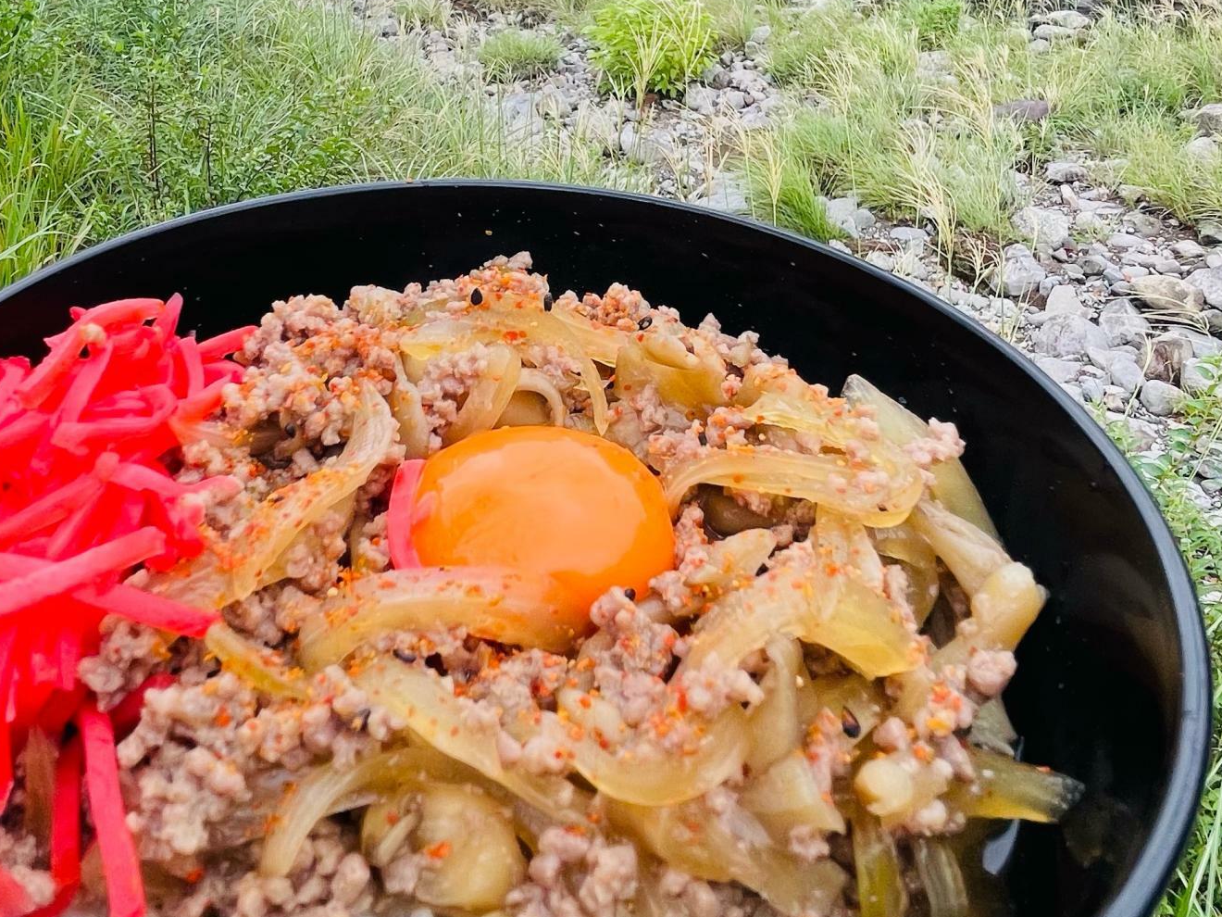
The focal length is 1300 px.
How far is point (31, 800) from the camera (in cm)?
13.4
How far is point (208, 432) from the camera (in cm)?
15.3
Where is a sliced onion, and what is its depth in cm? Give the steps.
Location: (436, 610)
Edges: (303, 625), (566, 603)
Size in pixels = sqrt((566 - 303)^2 + (625 - 603)^2) = 264 px
Real size ≈ 2.8 cm
Depth = focal length * real size / size in pixels = 1300 * 2.8 / 264 = 13.8 cm
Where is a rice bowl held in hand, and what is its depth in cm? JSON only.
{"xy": [438, 729], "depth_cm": 13.1}
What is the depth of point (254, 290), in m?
0.173
